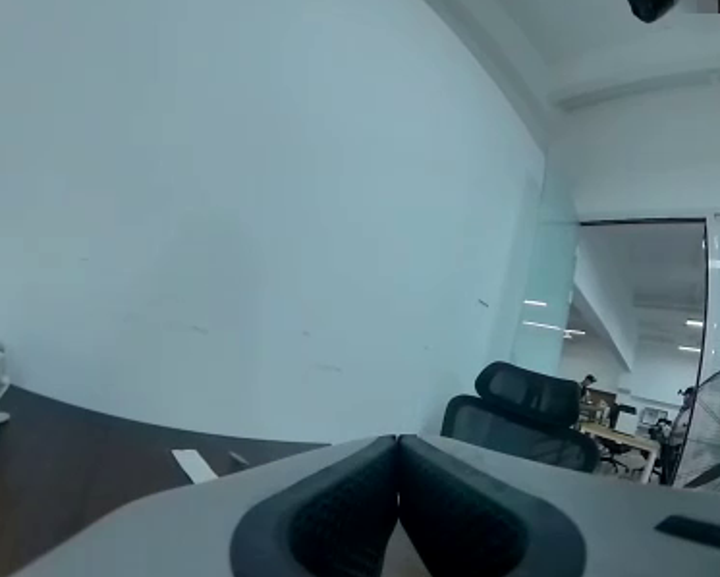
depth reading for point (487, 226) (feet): 4.5
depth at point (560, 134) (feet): 7.8
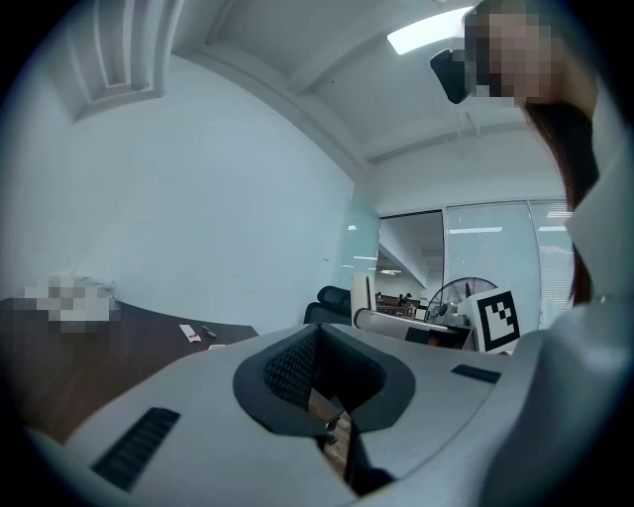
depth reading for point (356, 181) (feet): 8.6
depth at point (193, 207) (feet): 2.6
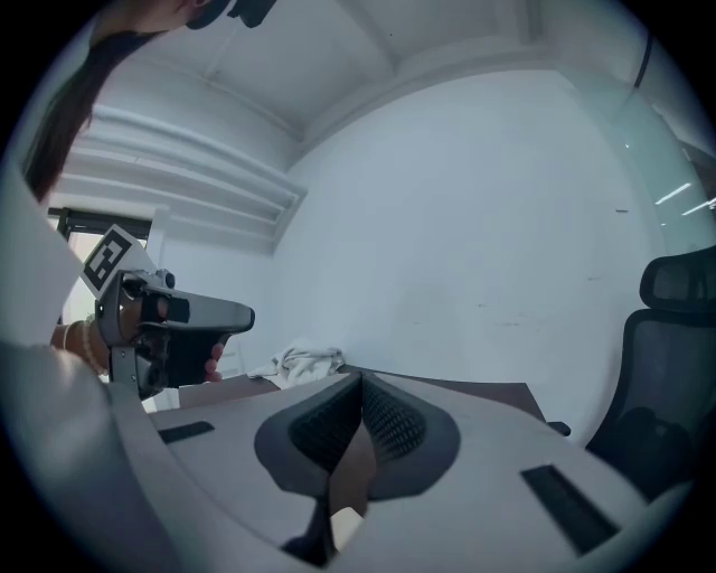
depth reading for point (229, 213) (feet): 4.5
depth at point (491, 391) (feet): 1.7
